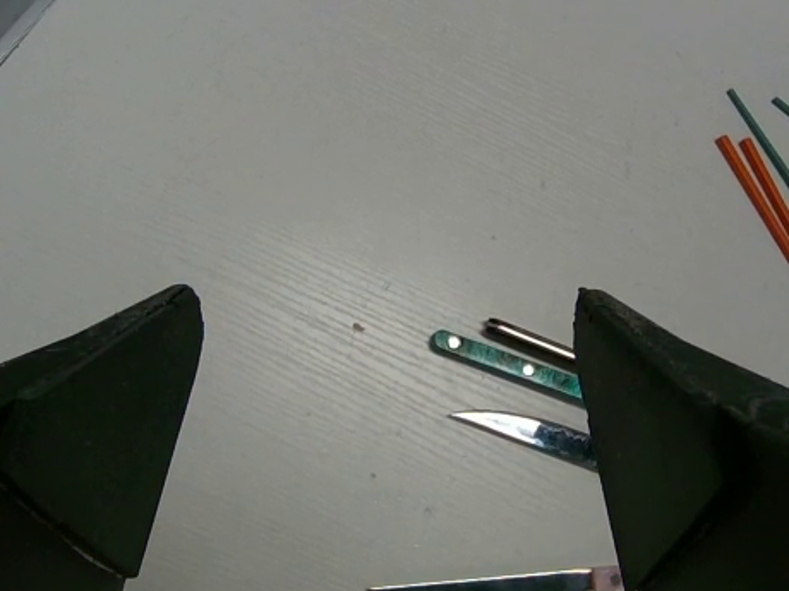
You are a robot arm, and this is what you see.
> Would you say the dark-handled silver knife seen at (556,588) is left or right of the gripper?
Right
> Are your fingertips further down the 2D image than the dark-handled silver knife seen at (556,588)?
No
